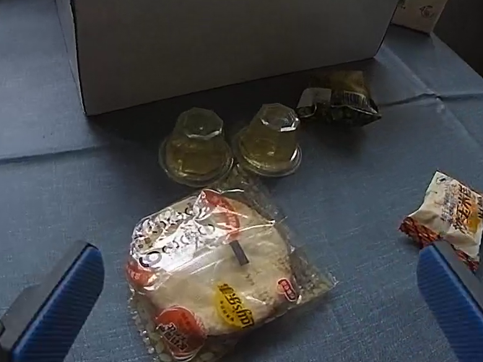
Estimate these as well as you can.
Set the gripper width for the dark small packet at (337, 98): how wide is it?

Roughly 0.053 metres

If you measured from the camera, would the white box at (182, 8) or the dark small packet at (337, 98) be closer?

The white box

